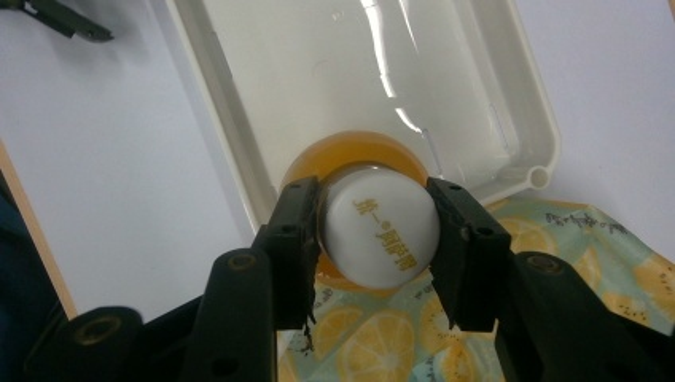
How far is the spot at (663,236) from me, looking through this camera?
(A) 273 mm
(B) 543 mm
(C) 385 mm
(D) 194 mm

A

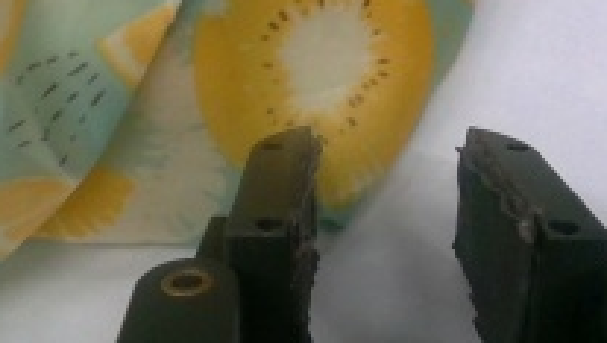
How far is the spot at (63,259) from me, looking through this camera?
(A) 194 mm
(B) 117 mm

B

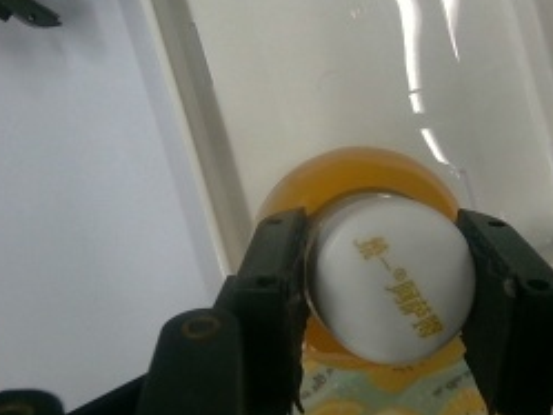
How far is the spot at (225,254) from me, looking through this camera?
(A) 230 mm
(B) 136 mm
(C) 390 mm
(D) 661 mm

A

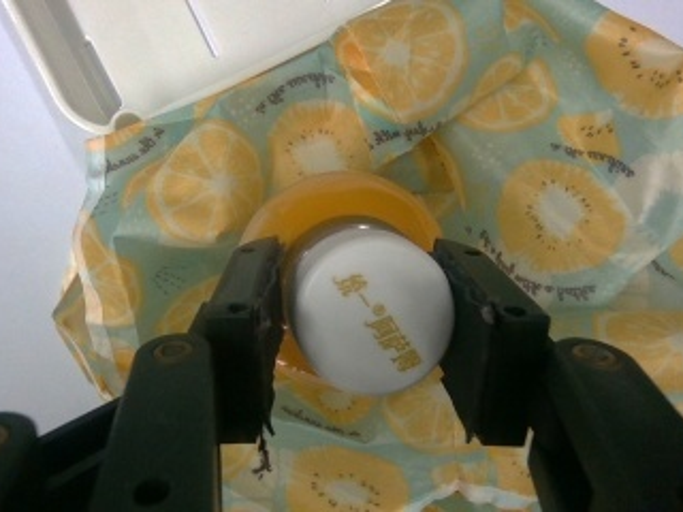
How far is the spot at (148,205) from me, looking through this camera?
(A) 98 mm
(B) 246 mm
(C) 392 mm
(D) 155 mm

D

